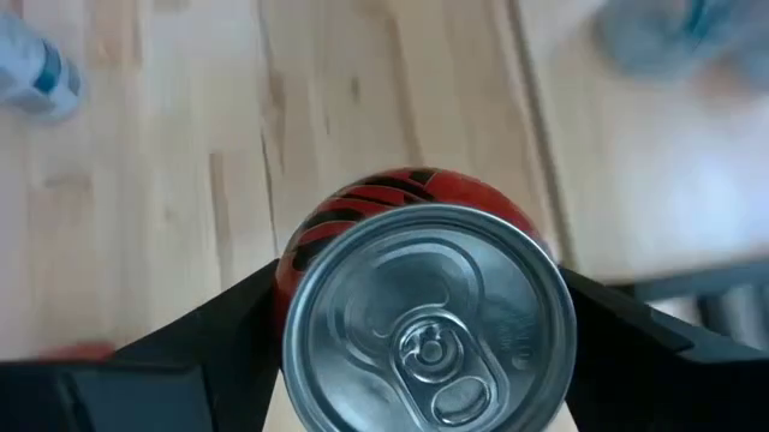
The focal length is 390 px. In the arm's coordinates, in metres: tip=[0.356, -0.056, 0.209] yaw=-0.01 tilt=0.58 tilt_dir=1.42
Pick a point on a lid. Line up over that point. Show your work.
Lid: pixel (430, 335)
Spot straight below the gripper: (420, 279)
Offset right in the picture ≈ -0.005 m (measured parallel to the ground, though from here the point appears right of the landing spot)
Offset up in the picture ≈ -0.011 m
Picture right, in the arm's axes = (cos(yaw), sin(yaw)) = (cos(-0.01), sin(-0.01)) = (1.000, -0.010)
Picture up, in the arm's axes = (-sin(yaw), cos(yaw)) = (0.010, 1.000)
Move = offset right * picture right + offset up * picture up = -0.005 * (1.000, -0.010) + (-0.011) * (0.010, 1.000) = (-0.005, -0.011) m
Target = tip + move = (0.356, -0.056) + (-0.005, -0.011) = (0.351, -0.067) m
Length of the move = sqrt((-0.005)^2 + (-0.011)^2) = 0.012 m
Lined up to begin with (within 0.02 m)? 0.012 < 0.02, so yes
